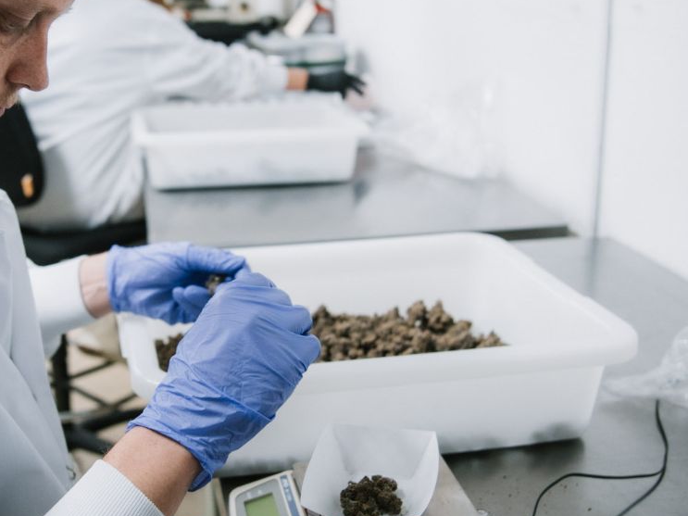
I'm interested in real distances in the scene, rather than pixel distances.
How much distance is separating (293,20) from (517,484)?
3.01m

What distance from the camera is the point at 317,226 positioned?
1.71 meters

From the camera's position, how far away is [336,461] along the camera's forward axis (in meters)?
0.88

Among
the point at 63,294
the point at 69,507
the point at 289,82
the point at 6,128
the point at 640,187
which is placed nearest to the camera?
the point at 69,507

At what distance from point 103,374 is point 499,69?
1844 millimetres

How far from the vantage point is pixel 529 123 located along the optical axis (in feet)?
6.32

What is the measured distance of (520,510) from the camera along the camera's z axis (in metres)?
0.95

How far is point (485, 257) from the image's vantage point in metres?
1.42

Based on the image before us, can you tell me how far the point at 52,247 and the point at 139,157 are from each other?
0.36 metres

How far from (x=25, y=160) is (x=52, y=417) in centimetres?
127

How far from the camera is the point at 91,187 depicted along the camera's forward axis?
7.37 ft

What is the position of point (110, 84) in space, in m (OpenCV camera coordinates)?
(-0.70, -0.52, 2.27)

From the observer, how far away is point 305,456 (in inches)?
40.0

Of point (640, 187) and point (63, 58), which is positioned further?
point (63, 58)

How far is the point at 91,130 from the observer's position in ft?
7.33

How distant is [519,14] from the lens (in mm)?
1899

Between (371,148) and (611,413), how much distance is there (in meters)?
1.40

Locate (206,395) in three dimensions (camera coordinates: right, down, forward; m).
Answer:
(-0.15, 0.15, 0.84)

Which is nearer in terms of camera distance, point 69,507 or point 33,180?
point 69,507

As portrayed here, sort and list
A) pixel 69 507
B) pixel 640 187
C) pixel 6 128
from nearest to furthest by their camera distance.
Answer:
pixel 69 507, pixel 640 187, pixel 6 128

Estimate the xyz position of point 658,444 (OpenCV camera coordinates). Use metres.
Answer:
(0.40, 0.24, 1.10)

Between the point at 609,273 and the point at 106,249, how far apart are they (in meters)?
1.39
